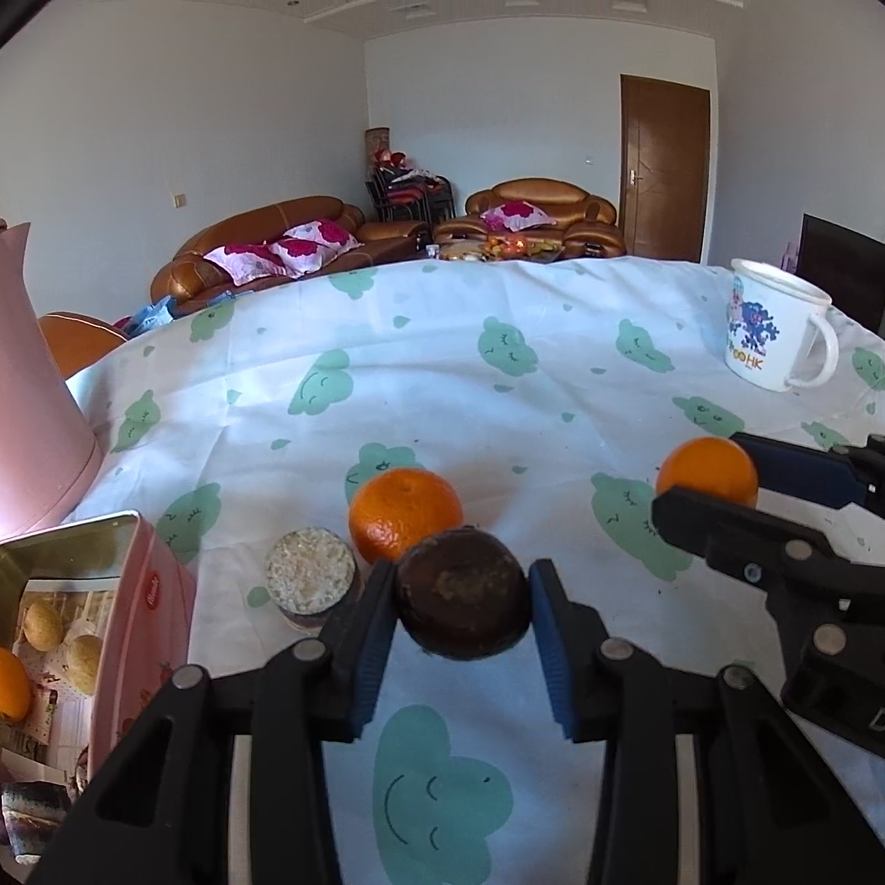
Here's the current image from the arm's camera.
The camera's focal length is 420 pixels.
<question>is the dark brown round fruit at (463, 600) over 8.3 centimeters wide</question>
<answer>no</answer>
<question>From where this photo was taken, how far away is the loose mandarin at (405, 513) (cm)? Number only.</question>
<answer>15.5</answer>
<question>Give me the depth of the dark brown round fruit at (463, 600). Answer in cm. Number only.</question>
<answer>10.2</answer>
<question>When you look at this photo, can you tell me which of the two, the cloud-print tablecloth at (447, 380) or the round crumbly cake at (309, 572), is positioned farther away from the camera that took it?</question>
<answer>cloud-print tablecloth</answer>
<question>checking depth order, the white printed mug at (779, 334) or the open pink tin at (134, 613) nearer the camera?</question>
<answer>open pink tin</answer>
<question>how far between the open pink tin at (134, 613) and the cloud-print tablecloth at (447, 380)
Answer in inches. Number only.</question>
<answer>9.3</answer>
